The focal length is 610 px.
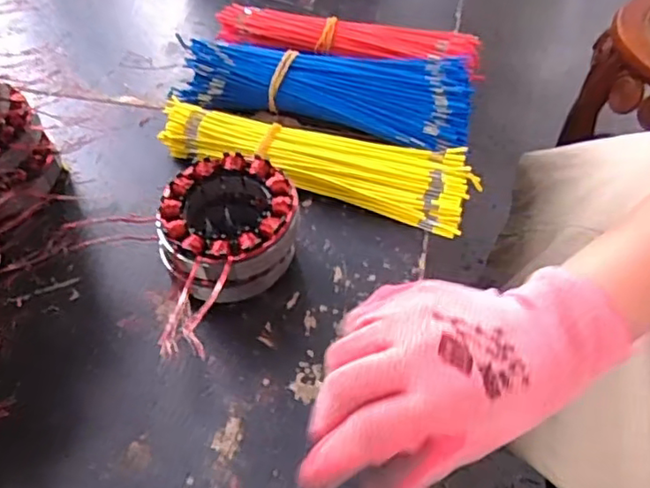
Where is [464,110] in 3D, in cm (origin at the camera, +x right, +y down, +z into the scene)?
(10.9, -10.5, 48.7)

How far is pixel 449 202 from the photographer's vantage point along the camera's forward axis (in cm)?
43.8

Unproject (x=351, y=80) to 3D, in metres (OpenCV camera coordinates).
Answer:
(0.022, -0.133, 0.501)

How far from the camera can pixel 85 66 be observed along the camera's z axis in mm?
573

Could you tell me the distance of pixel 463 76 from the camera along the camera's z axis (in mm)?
503

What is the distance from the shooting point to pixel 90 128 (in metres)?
0.52

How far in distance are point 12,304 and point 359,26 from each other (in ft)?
1.25

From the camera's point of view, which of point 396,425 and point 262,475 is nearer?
point 396,425

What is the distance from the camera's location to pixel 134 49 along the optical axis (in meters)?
0.59

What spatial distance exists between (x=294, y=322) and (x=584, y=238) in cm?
24.8

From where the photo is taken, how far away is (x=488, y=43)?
1.52 metres

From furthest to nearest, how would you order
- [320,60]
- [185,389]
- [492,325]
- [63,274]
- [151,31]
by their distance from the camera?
1. [151,31]
2. [320,60]
3. [63,274]
4. [185,389]
5. [492,325]

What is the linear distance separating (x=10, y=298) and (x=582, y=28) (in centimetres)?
161.9

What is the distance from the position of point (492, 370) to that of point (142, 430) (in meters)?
0.21

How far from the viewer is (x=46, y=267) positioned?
42.4cm

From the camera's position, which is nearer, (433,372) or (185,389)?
(433,372)

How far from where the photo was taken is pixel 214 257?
35.6 cm

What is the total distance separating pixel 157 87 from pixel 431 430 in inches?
16.46

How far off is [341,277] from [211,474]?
15.2 centimetres

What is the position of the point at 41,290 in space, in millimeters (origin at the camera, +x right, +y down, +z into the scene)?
(-197, 32, 415)

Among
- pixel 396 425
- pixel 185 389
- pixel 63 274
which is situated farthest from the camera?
pixel 63 274

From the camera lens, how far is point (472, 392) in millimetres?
251

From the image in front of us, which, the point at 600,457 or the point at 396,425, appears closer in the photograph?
the point at 396,425
